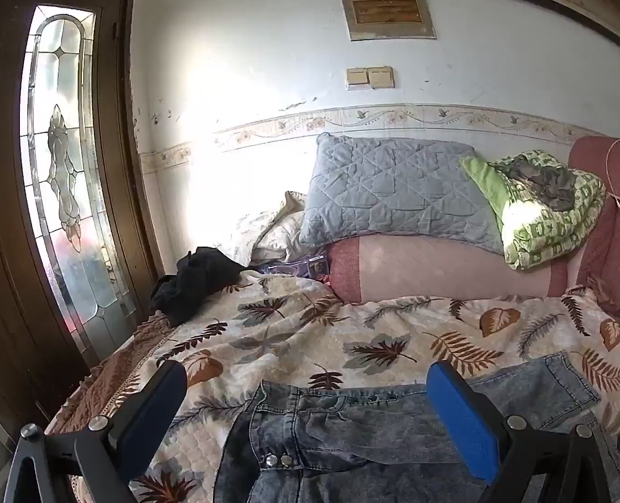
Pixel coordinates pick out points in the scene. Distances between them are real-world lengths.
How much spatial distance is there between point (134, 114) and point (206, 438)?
1335mm

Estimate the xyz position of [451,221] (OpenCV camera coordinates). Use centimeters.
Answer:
(38.4, -8.8, 70.4)

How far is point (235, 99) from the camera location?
1.025 m

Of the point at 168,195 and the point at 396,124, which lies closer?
the point at 396,124

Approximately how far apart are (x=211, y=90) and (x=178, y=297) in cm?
87.8

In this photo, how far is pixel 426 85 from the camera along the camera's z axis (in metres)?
0.848

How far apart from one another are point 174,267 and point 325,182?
3.026 feet

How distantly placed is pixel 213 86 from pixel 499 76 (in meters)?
1.154

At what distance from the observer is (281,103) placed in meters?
0.994

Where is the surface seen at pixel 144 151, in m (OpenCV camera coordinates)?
(-0.771, -0.493, 1.123)

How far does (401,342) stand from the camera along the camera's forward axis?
0.577 m

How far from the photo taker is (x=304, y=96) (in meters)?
0.966

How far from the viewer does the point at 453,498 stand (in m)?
0.214

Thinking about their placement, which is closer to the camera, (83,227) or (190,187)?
(83,227)

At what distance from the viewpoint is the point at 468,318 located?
626 millimetres

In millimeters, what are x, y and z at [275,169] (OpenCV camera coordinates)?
(-134, -322, 1072)

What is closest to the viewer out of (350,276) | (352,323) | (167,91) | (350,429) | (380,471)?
(380,471)

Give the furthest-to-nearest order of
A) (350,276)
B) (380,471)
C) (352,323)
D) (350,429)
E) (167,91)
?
(167,91) → (350,276) → (352,323) → (350,429) → (380,471)

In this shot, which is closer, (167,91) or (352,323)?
(352,323)

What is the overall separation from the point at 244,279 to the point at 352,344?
0.439 m

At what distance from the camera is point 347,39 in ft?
2.808

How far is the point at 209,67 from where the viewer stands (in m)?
0.998

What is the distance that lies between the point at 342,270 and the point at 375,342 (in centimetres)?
27.9
